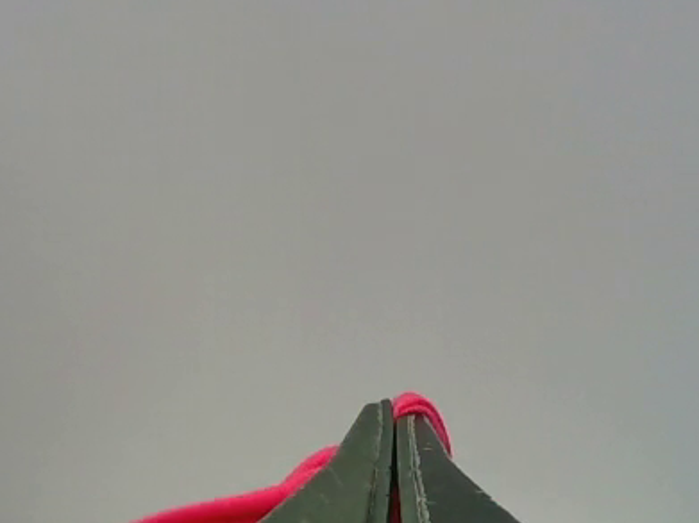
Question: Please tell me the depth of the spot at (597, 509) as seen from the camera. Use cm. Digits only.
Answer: 63.4

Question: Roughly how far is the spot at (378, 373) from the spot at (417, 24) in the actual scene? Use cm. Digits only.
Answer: 29.0

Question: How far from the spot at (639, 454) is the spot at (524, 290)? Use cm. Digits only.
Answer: 19.7

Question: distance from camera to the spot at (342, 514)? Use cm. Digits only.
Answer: 8.5

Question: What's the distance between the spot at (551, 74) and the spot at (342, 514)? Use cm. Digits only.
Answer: 44.4

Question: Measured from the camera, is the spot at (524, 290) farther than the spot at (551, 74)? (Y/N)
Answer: Y.

